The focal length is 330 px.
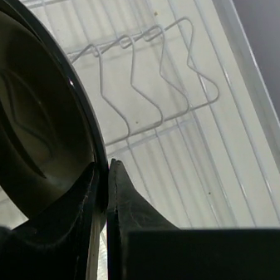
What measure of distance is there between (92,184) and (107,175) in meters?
0.014

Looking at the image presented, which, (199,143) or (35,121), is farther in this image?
(199,143)

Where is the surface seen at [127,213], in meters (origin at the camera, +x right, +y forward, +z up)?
(-0.003, 0.087, -0.019)

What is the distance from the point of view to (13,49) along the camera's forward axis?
6.46 inches

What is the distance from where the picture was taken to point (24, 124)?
0.189 m

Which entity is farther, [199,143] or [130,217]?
[199,143]

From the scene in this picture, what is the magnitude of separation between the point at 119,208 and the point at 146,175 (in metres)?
0.272

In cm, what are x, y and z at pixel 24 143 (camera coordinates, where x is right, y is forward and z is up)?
(-7.1, 19.7, -0.2)

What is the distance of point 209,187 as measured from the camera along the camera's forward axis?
39.1cm

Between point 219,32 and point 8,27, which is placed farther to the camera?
point 219,32

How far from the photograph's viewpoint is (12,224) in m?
0.302

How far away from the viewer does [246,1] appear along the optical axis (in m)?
0.446

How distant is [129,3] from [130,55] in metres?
0.064

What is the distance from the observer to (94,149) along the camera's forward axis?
13.6 cm

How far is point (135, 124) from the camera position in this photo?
362 millimetres

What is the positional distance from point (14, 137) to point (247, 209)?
0.308 m

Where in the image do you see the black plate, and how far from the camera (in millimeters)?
(17, 108), 187 millimeters

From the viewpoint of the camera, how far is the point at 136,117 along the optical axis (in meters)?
0.363
